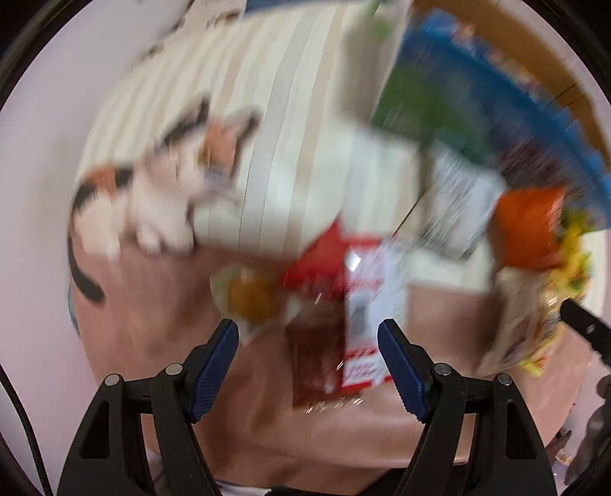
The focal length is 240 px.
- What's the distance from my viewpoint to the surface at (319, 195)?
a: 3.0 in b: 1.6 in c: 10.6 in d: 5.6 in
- d: 5.6 in
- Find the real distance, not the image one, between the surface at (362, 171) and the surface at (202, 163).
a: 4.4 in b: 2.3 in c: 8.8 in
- a: 4.4 in
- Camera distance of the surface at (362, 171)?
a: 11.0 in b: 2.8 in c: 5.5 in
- c: 5.5 in
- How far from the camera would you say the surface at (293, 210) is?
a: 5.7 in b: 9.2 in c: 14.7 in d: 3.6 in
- a: 5.7 in
